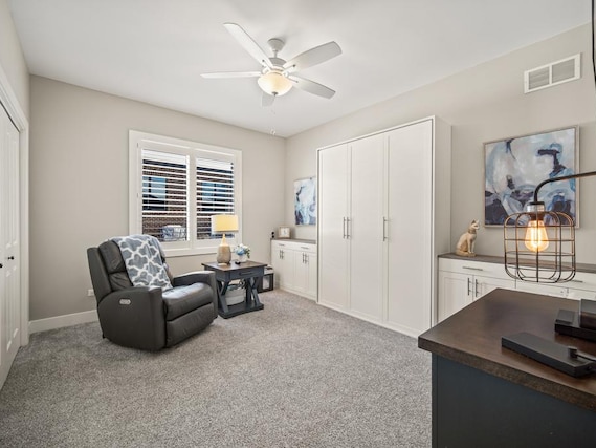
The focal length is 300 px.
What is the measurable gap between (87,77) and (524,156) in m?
4.67

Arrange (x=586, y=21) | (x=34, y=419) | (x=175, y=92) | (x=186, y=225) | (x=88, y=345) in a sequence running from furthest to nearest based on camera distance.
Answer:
(x=186, y=225), (x=175, y=92), (x=88, y=345), (x=586, y=21), (x=34, y=419)

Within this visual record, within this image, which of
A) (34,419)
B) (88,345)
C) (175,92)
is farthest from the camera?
(175,92)

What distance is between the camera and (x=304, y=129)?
529 cm

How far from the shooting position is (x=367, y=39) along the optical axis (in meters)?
2.68

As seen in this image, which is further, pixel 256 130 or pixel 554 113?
pixel 256 130

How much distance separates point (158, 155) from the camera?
4.28 m

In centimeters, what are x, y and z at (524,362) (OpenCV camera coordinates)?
(65, 40, 83)

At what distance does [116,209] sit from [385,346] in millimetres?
3633

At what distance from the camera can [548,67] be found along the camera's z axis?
261 centimetres

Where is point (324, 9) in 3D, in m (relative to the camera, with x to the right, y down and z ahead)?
(0.21, -1.67, 2.33)

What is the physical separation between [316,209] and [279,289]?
1679mm

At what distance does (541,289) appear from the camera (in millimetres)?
2393

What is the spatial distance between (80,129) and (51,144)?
342mm

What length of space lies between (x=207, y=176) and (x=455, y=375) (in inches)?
174

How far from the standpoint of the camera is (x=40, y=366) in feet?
8.58

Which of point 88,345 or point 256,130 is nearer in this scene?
point 88,345

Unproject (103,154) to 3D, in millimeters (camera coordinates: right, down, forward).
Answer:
(-2434, -866, 3847)

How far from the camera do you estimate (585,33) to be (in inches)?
95.2

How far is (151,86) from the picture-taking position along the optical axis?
3.67 m

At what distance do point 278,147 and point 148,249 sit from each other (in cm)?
310

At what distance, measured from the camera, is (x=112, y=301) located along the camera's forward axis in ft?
9.60

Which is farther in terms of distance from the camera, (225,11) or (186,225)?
(186,225)
